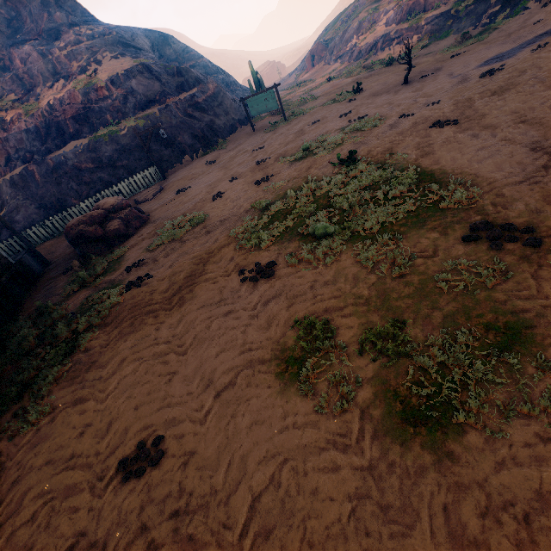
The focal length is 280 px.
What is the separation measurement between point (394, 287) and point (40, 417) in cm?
610

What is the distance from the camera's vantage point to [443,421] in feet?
8.69

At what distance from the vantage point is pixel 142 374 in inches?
182

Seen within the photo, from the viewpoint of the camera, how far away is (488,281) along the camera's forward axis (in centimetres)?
361

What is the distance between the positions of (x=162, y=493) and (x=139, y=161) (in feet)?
64.8

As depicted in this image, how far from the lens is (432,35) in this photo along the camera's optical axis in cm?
2070

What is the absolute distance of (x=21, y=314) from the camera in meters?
8.63

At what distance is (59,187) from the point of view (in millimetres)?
17844

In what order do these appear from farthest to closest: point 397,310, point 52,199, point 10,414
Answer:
point 52,199 → point 10,414 → point 397,310

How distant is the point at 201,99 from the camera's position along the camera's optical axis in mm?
21766

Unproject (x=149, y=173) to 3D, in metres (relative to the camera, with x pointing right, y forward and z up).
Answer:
(-8.29, 18.11, 6.71)

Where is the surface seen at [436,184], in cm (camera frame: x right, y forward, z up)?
(336, 577, 190)

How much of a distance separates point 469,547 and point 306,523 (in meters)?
1.24

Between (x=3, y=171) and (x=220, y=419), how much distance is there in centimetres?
2903

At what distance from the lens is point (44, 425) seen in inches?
174

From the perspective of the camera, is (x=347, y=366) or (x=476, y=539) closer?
(x=476, y=539)

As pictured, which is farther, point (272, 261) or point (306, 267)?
point (272, 261)

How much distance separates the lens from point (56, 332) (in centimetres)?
655

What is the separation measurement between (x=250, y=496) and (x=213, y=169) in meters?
15.0

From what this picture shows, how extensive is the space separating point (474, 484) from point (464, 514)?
0.25m

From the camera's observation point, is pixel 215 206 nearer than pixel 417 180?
No

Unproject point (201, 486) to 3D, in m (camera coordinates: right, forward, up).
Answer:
(-0.80, 2.99, -2.30)

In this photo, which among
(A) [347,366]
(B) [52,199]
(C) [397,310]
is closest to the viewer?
(A) [347,366]
